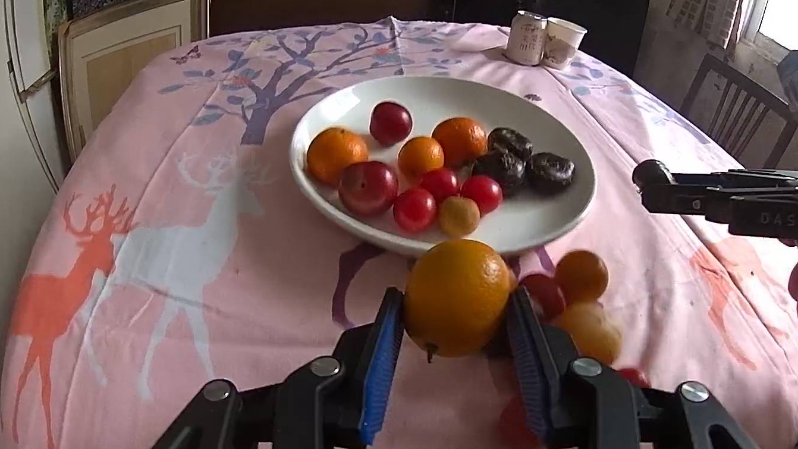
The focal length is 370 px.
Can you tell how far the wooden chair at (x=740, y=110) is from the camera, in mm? It's roughly 787 millimetres from the lens.
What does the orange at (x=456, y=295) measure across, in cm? 3.5 centimetres wide.
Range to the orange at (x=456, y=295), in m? Roughly 0.119 metres from the viewpoint.
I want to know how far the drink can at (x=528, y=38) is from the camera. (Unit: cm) That's 57.5 centimetres.
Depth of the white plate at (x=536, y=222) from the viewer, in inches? 11.0 inches, roughly.
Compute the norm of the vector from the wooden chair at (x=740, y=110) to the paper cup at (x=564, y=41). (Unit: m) That's roughly 0.658 metres.
